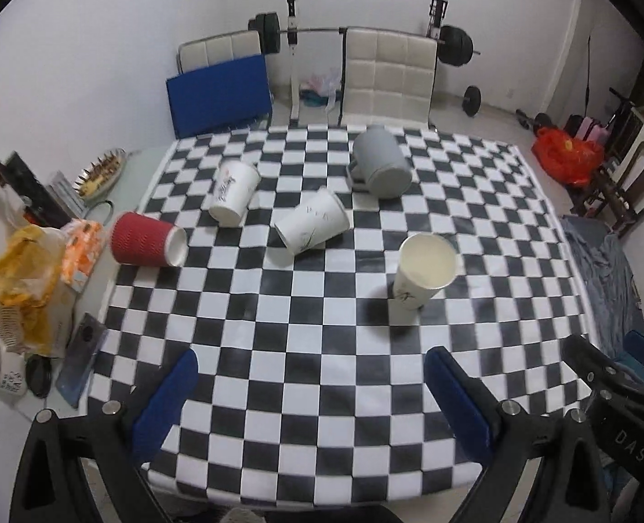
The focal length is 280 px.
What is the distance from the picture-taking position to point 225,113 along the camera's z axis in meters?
1.084

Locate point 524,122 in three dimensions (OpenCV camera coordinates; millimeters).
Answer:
(2110, -1435, 2050)

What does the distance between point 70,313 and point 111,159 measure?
426mm

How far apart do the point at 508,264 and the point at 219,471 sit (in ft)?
1.798

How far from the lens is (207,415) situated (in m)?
0.299

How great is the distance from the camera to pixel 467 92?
6.399ft

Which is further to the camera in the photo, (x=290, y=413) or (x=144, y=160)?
(x=144, y=160)

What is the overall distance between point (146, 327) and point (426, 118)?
1328 millimetres

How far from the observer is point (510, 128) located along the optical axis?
203.1 centimetres

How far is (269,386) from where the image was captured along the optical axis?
32.4 centimetres

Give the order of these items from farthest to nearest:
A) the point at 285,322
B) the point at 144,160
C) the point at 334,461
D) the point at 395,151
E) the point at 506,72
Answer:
the point at 506,72
the point at 144,160
the point at 395,151
the point at 285,322
the point at 334,461

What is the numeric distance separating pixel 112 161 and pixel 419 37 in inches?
47.44

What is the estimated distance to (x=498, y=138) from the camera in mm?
1898

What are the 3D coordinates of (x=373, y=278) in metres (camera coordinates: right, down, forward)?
(0.075, 0.025, 0.404)

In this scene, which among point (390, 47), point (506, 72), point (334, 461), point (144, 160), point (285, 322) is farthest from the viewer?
point (506, 72)

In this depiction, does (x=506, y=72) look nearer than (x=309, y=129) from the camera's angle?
No

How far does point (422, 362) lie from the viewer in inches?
13.37

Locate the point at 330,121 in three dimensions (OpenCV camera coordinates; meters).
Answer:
(0.069, -1.033, 1.876)

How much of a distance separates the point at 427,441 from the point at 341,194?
41.6 cm

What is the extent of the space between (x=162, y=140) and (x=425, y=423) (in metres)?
1.275

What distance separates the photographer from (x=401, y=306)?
0.381m

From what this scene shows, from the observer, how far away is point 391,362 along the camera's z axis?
0.341 m

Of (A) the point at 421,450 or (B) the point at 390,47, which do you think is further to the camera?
(B) the point at 390,47
